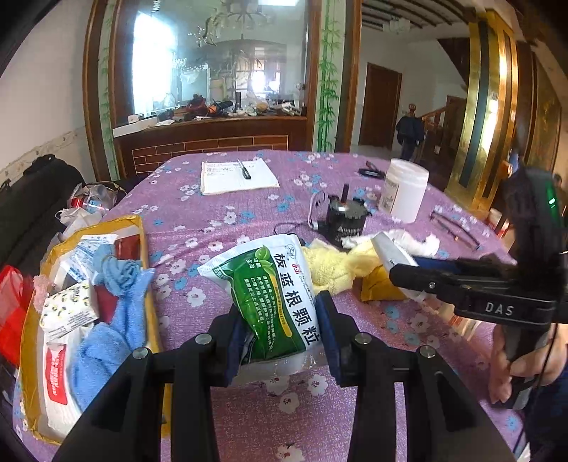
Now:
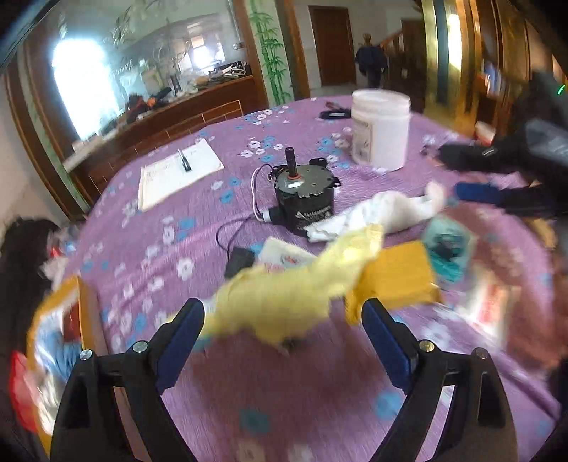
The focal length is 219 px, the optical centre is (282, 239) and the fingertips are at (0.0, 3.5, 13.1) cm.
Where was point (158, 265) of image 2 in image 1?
[222, 234]
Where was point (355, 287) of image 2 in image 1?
[369, 278]
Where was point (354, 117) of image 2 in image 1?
[387, 178]
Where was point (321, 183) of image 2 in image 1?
[359, 213]
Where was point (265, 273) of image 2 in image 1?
[319, 248]
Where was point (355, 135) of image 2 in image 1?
[384, 191]
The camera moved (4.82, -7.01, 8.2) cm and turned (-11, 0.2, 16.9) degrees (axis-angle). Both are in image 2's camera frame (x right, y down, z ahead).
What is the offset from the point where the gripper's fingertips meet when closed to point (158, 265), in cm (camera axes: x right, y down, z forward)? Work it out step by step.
In image 1: (222, 234)
Lens distortion: too large to triangulate
Estimated depth ≈ 22.4 cm
Right of the camera ≈ -14.5 cm
Down from the camera ≈ 3.1 cm
From the fingertips = (right, down, depth) − fingertips = (-14.5, 3.1, 22.4) − (0.0, 3.5, 13.1) = (-14.5, -0.4, 9.3) cm
Between the fingers? no
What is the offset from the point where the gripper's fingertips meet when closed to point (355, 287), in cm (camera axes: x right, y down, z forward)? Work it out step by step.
In image 1: (369, 278)
Lens distortion: small
With the camera's turn undone = (369, 278) rotated by (11, -0.2, -16.9) degrees = (369, 210)
Disparity in y = 210 − 287 = -77 px
Pixels from centre = 210 − 239 = -29 px
Depth = (focal length × move down − pixels from centre × move ahead) / disparity = (219 × (-7.01) − (-29) × 8.2) / (-77) = (-1535.19 − (-237.8)) / (-77) = -1297.39 / (-77) = 16.8 cm
Right of the camera ≈ 5.9 cm
Down from the camera ≈ 3.9 cm
From the fingertips = (right, down, depth) − fingertips = (5.9, 3.9, 16.8) − (0.0, 3.5, 13.1) = (5.9, 0.4, 3.7) cm
Between the fingers? no
